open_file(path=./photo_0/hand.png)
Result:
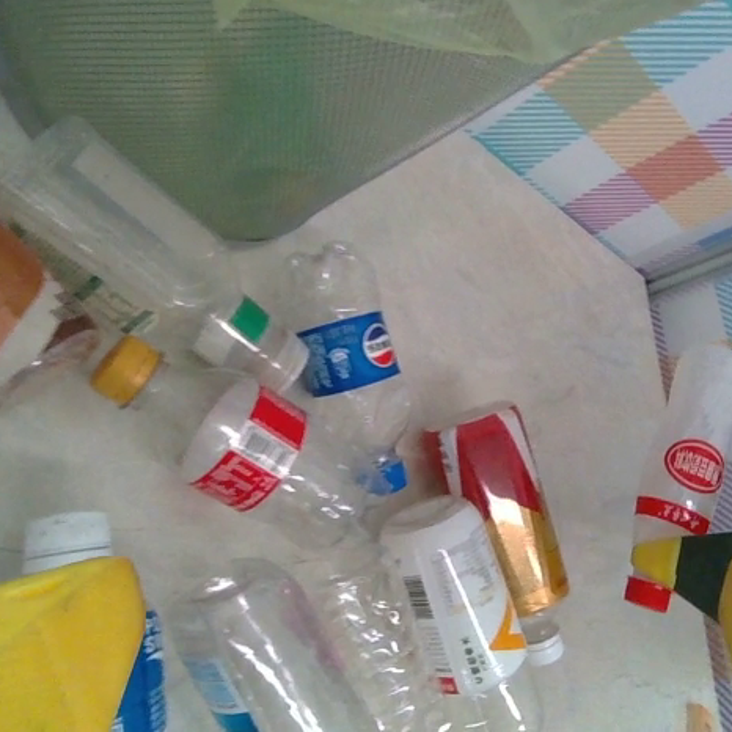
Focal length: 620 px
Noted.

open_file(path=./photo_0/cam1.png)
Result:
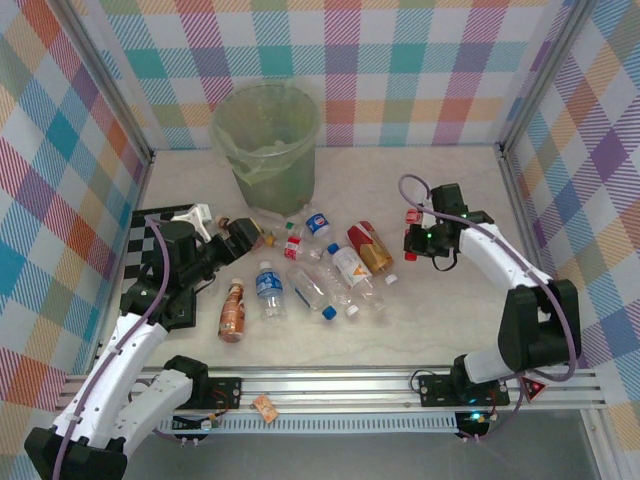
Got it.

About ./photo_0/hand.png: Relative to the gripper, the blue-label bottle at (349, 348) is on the left.
